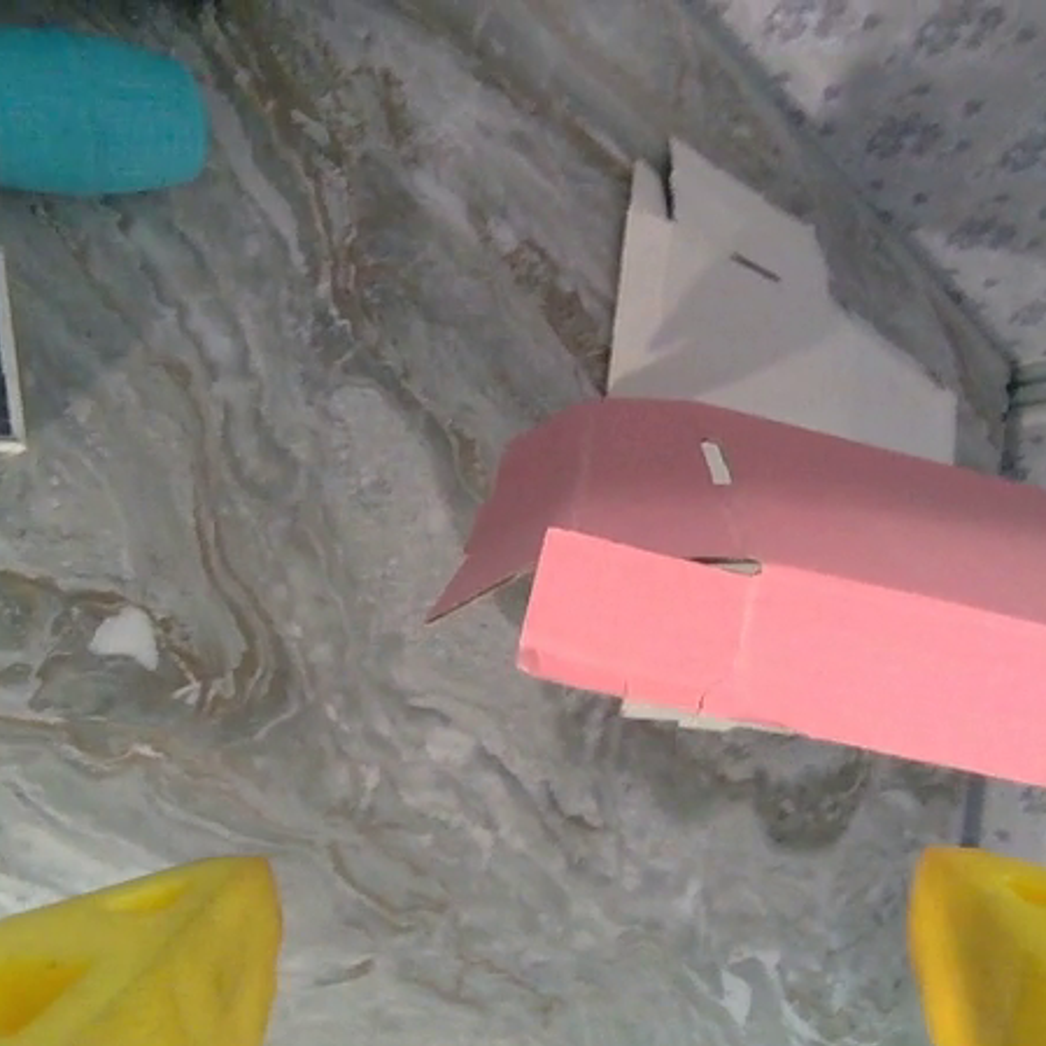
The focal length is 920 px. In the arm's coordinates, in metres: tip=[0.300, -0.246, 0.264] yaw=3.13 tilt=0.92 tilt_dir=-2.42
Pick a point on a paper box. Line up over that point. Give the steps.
Paper box: at (942, 616)
Spot straight below the gripper: (12, 745)
Offset right in the picture ≈ 0.082 m
Offset up in the picture ≈ 0.032 m
Picture right, in the arm's axes = (cos(yaw), sin(yaw)) = (cos(3.13), sin(3.13)) = (-1.000, 0.012)
Picture up, in the arm's axes = (-sin(yaw), cos(yaw)) = (-0.012, -1.000)
Move = offset right × picture right + offset up × picture up = 0.082 × (-1.000, 0.012) + 0.032 × (-0.012, -1.000) = (-0.082, -0.031) m
Target = tip + move = (0.300, -0.246) + (-0.082, -0.031) = (0.218, -0.277) m
Distance to move = √((-0.082)² + (-0.031)²) = 0.088 m
Lined up before the move (within 0.02 m)? 0.088 ≥ 0.02, so no
